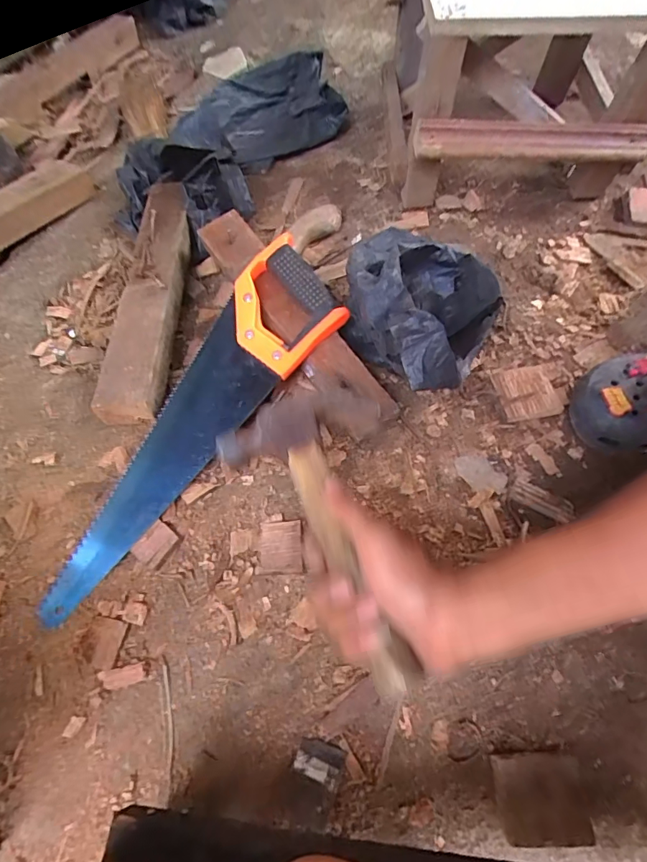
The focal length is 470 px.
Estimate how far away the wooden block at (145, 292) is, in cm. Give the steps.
Opposite edges: (180, 185), (117, 425)
Real span ~ 30.1 cm
Span in pixels = sqrt((180 - 117)**2 + (425 - 185)**2) = 248 px
Distance from the camera = focal length * real span / span in pixels = 470 * 30.1 / 248 = 57.0 cm
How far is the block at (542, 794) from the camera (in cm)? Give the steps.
Opposite edges: (495, 800), (585, 800)
Real span ~ 6.4 cm
Span in pixels = 585 - 495 = 90 px
Distance from the camera = focal length * real span / span in pixels = 470 * 6.4 / 90 = 33.4 cm
